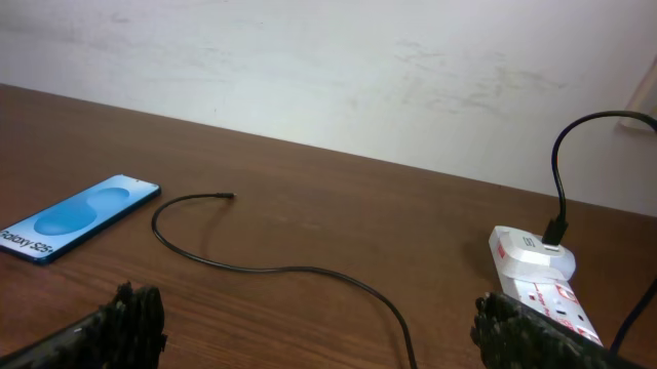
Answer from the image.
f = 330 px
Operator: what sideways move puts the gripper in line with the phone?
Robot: left 286 mm
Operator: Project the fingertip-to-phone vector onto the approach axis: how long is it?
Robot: 202 mm
